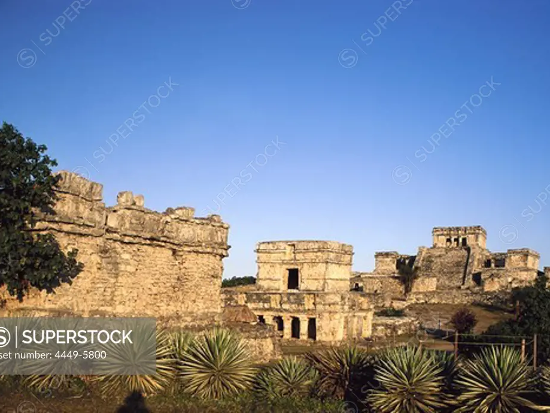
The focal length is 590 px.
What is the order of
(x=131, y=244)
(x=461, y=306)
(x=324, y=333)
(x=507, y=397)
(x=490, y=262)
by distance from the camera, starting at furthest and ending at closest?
(x=490, y=262), (x=461, y=306), (x=324, y=333), (x=131, y=244), (x=507, y=397)

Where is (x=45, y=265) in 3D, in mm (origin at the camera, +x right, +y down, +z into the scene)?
(-4663, 1191, 12131)

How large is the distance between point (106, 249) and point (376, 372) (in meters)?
6.83

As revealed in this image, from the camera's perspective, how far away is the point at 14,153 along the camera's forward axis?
40.4ft

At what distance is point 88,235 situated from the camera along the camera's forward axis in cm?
1354

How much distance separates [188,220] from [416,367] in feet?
25.2

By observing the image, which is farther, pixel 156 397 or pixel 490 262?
pixel 490 262

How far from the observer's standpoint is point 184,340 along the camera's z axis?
528 inches

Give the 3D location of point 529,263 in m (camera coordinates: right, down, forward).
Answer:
(23.15, 5.17, 53.50)

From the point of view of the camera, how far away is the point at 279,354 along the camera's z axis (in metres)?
18.9

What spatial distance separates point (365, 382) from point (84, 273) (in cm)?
683

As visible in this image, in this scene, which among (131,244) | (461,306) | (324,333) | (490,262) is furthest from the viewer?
(490,262)

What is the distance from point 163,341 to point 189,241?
4.29 metres

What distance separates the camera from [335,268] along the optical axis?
1163 inches

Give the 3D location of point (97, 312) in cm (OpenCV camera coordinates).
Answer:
(-402, 240, 1349)

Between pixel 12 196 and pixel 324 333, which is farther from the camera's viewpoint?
pixel 324 333

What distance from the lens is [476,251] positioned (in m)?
55.4

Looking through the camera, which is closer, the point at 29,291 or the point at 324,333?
the point at 29,291

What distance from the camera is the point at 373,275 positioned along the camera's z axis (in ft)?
186

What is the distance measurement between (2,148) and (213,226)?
6.78 metres

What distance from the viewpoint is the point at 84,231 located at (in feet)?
44.0

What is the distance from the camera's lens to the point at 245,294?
2969 cm

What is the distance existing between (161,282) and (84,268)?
2753 mm
